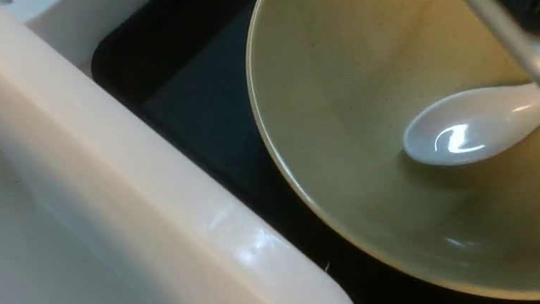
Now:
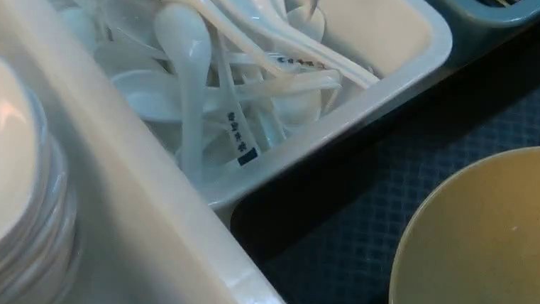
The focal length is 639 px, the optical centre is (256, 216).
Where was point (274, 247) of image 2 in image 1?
[154, 85]
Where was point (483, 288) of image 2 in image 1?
[386, 74]
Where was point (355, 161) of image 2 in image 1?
out of view
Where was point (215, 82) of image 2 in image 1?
out of view
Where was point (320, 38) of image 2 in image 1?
out of view
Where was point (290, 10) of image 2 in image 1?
out of view
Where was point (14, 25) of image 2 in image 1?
out of view
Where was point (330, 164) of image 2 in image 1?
out of view
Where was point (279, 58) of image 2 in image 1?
out of view
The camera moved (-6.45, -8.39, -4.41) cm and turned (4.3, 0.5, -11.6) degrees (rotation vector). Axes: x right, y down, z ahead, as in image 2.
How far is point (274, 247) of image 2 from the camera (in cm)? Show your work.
Same point in image 1: (154, 85)
Lens distortion: small
Corrected for the turn = (154, 85) rotated by (-4.3, -0.5, 11.6) degrees = (173, 116)
Disparity in y = 116 - 247 = -131 px
Pixels from centre = 116 - 216 = -100 px
Depth = (focal length * move down - pixels from centre * move ahead) / disparity = (639 * (-8.39) - (-100) * (-4.41)) / (-131) = (-5361.21 - 441) / (-131) = -5802.21 / (-131) = 44.3 cm
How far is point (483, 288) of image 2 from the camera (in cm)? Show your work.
Same point in image 1: (386, 74)
Lens distortion: small
Corrected for the turn = (386, 74) rotated by (-4.3, -0.5, 11.6) degrees = (399, 151)
Disparity in y = 151 - 288 = -137 px
Pixels from centre = 151 - 216 = -65 px
Depth = (focal length * move down - pixels from centre * move ahead) / disparity = (639 * (-8.39) - (-65) * (-4.41)) / (-137) = (-5361.21 - 286.65) / (-137) = -5647.86 / (-137) = 41.2 cm
